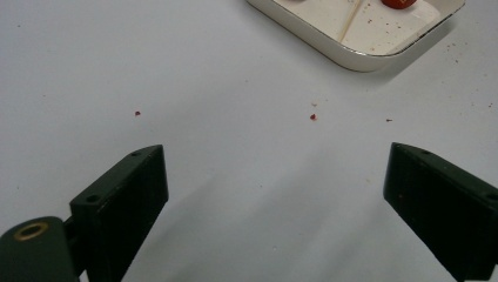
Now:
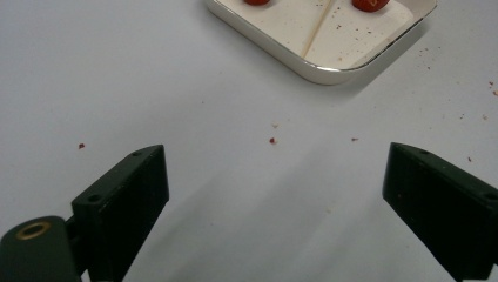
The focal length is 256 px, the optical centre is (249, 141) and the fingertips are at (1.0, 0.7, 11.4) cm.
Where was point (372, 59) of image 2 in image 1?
[405, 48]
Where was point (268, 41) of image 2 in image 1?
[305, 27]
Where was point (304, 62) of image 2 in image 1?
[342, 47]
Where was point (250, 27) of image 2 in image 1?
[290, 15]
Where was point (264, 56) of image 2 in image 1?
[301, 44]
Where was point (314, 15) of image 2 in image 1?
[346, 9]
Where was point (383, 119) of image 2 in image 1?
[415, 104]
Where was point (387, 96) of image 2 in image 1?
[417, 84]
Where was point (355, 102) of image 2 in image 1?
[387, 88]
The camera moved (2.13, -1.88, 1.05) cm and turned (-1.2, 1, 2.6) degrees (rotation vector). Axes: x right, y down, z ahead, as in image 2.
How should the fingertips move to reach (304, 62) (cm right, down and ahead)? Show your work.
In image 1: (342, 47)
Lens distortion: small
Without the rotation = (342, 47) rotated by (1.2, -1, -2.6) degrees = (333, 37)
Parallax in x = 333 - 304 = 29 px
Pixels from centre = 333 - 249 = 84 px
Depth = (focal length × move right - pixels from centre × move ahead) / parallax = (256 × 2.13 - 84 × 1.05) / 29 = (545.28 - 88.2) / 29 = 457.08 / 29 = 15.8 cm
Right of the camera = (x - centre x) × depth / focal length = (304 - 249) × 15.8 / 256 = 3.4 cm
Down from the camera = (y - centre y) × depth / focal length = (62 - 141) × 15.8 / 256 = -4.9 cm
From the fingertips = (right, down, depth) - fingertips = (3.4, -4.9, 15.8) - (1.0, 0.7, 11.4) = (2.4, -5.6, 4.4) cm
Between the fingers? no
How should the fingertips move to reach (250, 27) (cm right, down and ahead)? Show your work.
In image 1: (290, 15)
Lens distortion: small
Without the rotation = (290, 15) rotated by (1.2, -1, -2.6) degrees = (280, 7)
Parallax in x = 280 - 250 = 30 px
Pixels from centre = 280 - 249 = 31 px
Depth = (focal length × move right - pixels from centre × move ahead) / parallax = (256 × 2.13 - 31 × 1.05) / 30 = (545.28 - 32.55) / 30 = 512.73 / 30 = 17.1 cm
Right of the camera = (x - centre x) × depth / focal length = (250 - 249) × 17.1 / 256 = 0.1 cm
Down from the camera = (y - centre y) × depth / focal length = (27 - 141) × 17.1 / 256 = -7.6 cm
From the fingertips = (right, down, depth) - fingertips = (0.1, -7.6, 17.1) - (1.0, 0.7, 11.4) = (-0.9, -8.3, 5.7) cm
Between the fingers? no
